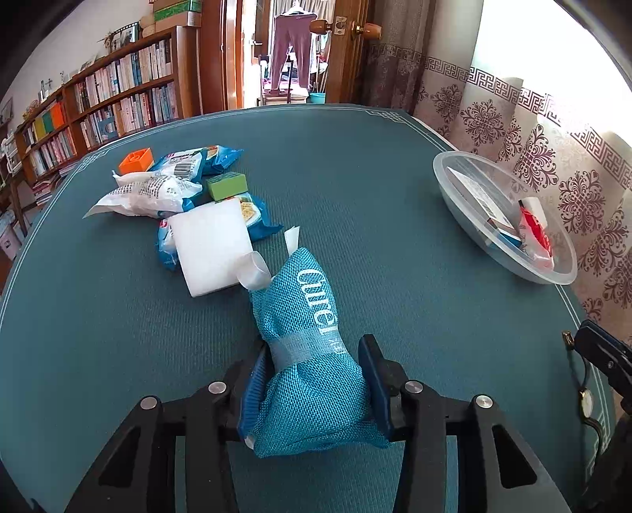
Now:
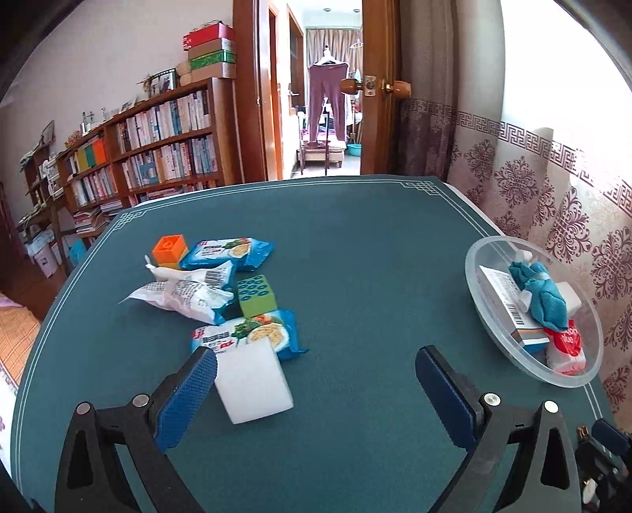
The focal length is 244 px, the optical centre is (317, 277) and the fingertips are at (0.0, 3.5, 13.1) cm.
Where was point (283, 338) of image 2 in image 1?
[254, 213]
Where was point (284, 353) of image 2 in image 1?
[256, 230]
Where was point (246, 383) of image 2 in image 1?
[208, 241]
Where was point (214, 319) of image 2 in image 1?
[183, 205]
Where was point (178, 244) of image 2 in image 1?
[145, 156]
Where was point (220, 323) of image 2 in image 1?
[188, 209]
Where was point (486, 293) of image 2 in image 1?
[457, 188]
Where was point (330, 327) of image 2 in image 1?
[302, 211]
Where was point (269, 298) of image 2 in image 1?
[240, 179]
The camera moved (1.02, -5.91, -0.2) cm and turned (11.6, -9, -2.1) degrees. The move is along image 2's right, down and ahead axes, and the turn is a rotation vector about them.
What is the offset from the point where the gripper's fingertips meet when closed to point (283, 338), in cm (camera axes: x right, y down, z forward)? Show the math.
Match in image 1: (254, 213)
Lens distortion: small
With the camera's turn undone = (254, 213) rotated by (-11.6, 9, 2.1) degrees = (296, 263)
Disparity in y = 263 - 338 = -75 px
Pixels from centre = 263 - 277 = -14 px
Depth = (focal length * move down - pixels from centre * move ahead) / disparity = (244 * (-5.91) - (-14) * (-0.2)) / (-75) = (-1442.04 - 2.8) / (-75) = -1444.84 / (-75) = 19.3 cm
Right of the camera ≈ -2.8 cm
Down from the camera ≈ 5.0 cm
From the fingertips = (right, down, depth) - fingertips = (-2.8, 5.0, 19.3) - (0.0, 3.5, 13.1) = (-2.8, 1.5, 6.2) cm
Would closing now pinch that exact spot? no
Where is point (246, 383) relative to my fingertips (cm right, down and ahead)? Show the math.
Match in image 1: (208, 241)
Lens distortion: too large to triangulate
Estimated depth ≈ 14.0 cm
Right of the camera ≈ -4.5 cm
Down from the camera ≈ 6.8 cm
From the fingertips = (right, down, depth) - fingertips = (-4.5, 6.8, 14.0) - (0.0, 3.5, 13.1) = (-4.5, 3.3, 0.9) cm
Would closing now pinch that exact spot? no
